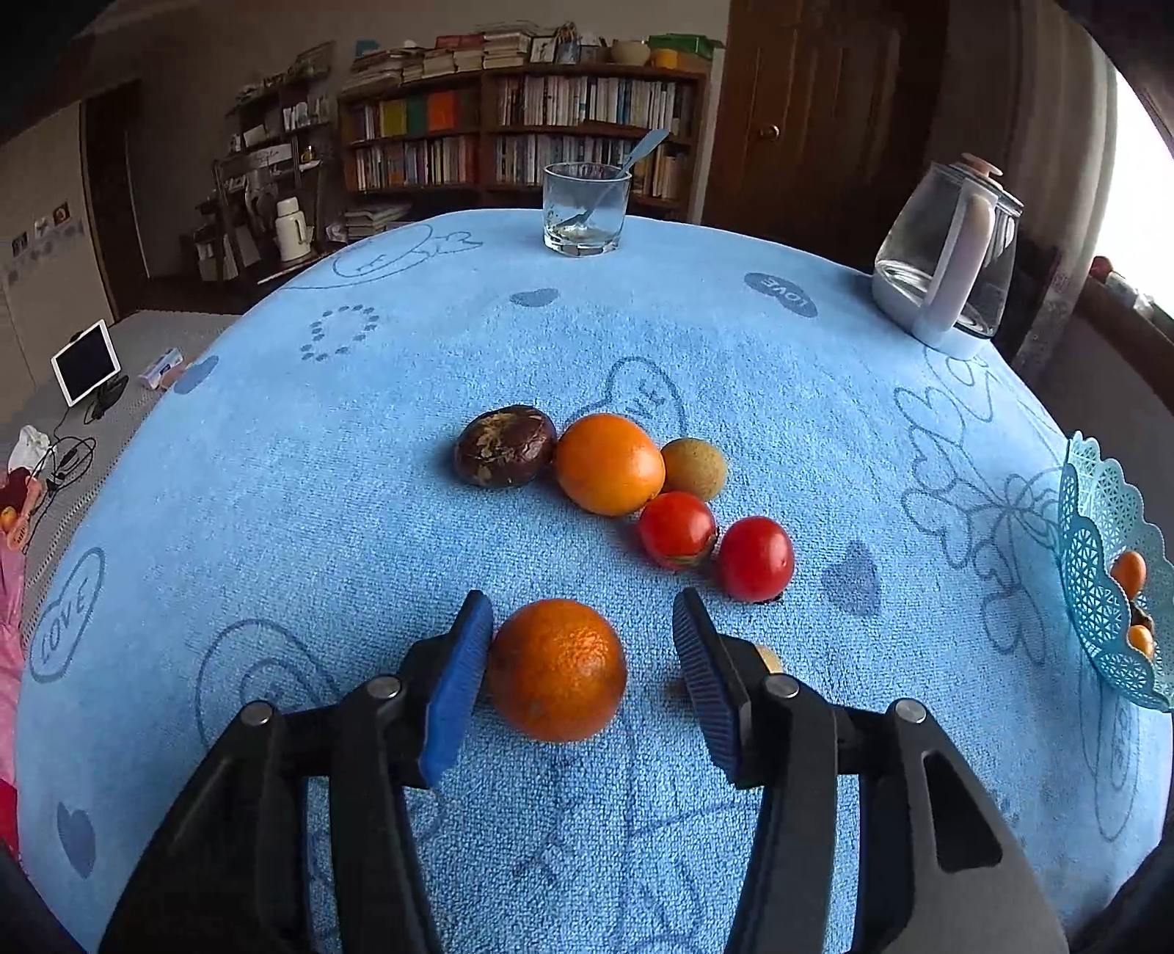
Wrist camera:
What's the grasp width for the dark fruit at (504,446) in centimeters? 3.8
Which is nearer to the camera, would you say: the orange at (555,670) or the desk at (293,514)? orange
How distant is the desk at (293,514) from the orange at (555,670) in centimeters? 12.9
